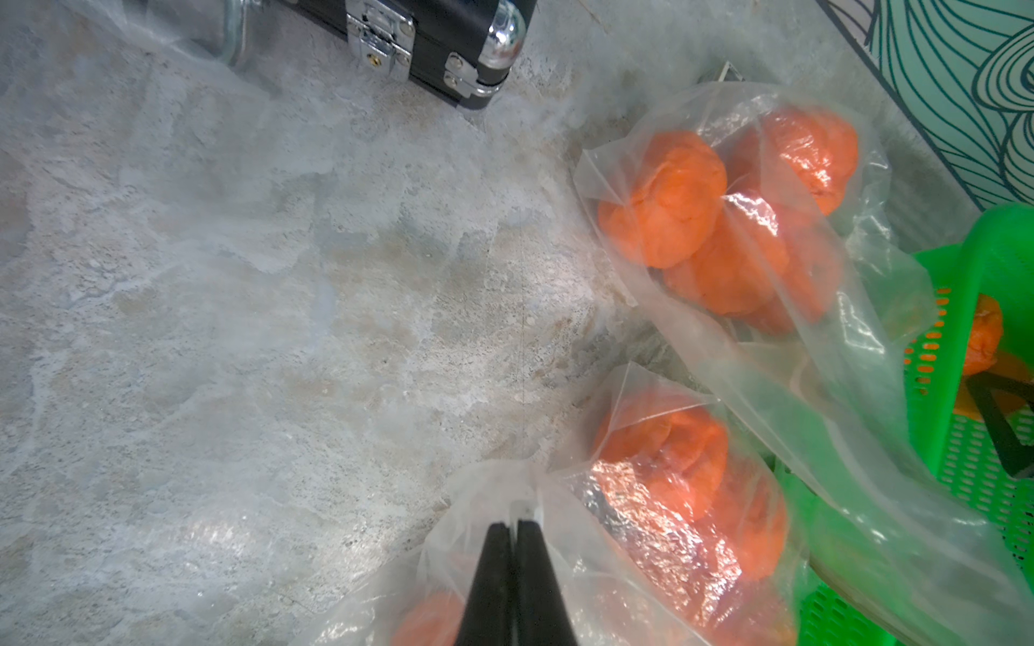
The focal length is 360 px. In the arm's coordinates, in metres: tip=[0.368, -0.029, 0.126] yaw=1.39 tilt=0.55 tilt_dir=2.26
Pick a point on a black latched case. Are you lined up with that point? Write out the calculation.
Black latched case: at (443, 28)
Where the gripper would land: (435, 413)
Gap right in the image ≈ -0.004 m
Gap up in the image ≈ 0.156 m
Image right, in the arm's axes = (cos(yaw), sin(yaw)) = (cos(1.39), sin(1.39)) = (0.180, 0.984)
Image up, in the arm's axes = (-sin(yaw), cos(yaw)) = (-0.984, 0.180)
Move = gap right × image right + gap up × image up = -0.004 × (0.180, 0.984) + 0.156 × (-0.984, 0.180) = (-0.154, 0.024) m
New position = tip + move = (0.368, -0.029) + (-0.154, 0.024) = (0.214, -0.005) m
Distance to move = √((-0.154)² + 0.024²) = 0.156 m
Lined up (within 0.02 m)? 0.156 ≥ 0.02, so no
